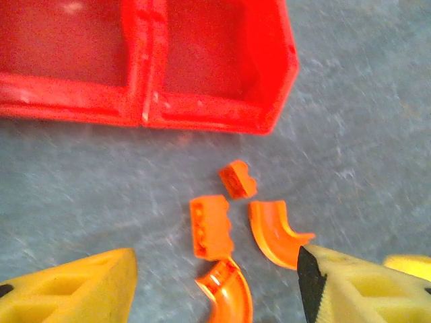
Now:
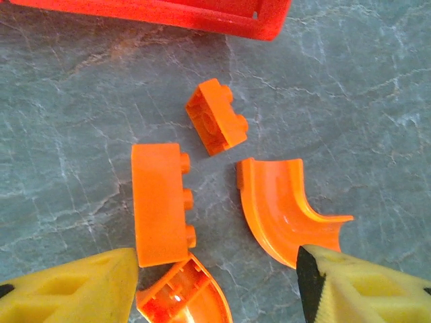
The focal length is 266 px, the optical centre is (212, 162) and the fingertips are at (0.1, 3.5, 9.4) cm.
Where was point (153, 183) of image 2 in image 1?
[209, 217]
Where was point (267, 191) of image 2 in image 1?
[266, 220]
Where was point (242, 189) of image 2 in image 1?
[252, 219]
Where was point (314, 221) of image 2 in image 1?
[293, 237]
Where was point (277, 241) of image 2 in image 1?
[273, 250]
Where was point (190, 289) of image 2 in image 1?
[227, 276]
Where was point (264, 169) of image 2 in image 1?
[264, 207]
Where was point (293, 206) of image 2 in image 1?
[281, 229]
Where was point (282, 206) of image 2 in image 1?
[274, 229]
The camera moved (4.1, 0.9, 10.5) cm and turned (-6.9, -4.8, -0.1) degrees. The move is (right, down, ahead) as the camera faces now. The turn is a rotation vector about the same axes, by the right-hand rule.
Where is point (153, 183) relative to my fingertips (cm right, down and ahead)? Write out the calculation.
Match in image 1: (209, 217)
Lens distortion: small
Corrected for the turn = (209, 217) rotated by (6.9, 4.8, 0.1) degrees = (231, 184)
Parallax in x = 231 - 153 = 78 px
Pixels from centre = 231 - 212 = 19 px
Depth = (focal length * move right - pixels from centre * move ahead) / parallax = (266 * 4.1 - 19 * 10.5) / 78 = (1090.6 - 199.5) / 78 = 891.1 / 78 = 11.4 cm
Right of the camera = (x - centre x) * depth / focal length = (153 - 212) * 11.4 / 266 = -2.5 cm
Down from the camera = (y - centre y) * depth / focal length = (183 - 162) * 11.4 / 266 = 0.9 cm
Offset = (right, down, depth) - fingertips = (-2.5, 0.9, 11.4) - (0.1, 3.5, 9.4) = (-2.6, -2.6, 2.0) cm
Between the fingers? no
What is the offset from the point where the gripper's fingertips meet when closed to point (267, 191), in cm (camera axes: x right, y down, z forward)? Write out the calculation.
Match in image 1: (266, 220)
Lens distortion: small
Corrected for the turn = (266, 220) rotated by (6.9, 4.8, 0.1) degrees = (288, 188)
Parallax in x = 288 - 267 = 21 px
Pixels from centre = 288 - 212 = 76 px
Depth = (focal length * move right - pixels from centre * move ahead) / parallax = (266 * 4.1 - 76 * 10.5) / 21 = (1090.6 - 798) / 21 = 292.6 / 21 = 13.9 cm
Right of the camera = (x - centre x) * depth / focal length = (267 - 212) * 13.9 / 266 = 2.9 cm
Down from the camera = (y - centre y) * depth / focal length = (191 - 162) * 13.9 / 266 = 1.5 cm
Offset = (right, down, depth) - fingertips = (2.9, 1.5, 13.9) - (0.1, 3.5, 9.4) = (2.8, -2.0, 4.5) cm
Between the fingers? no
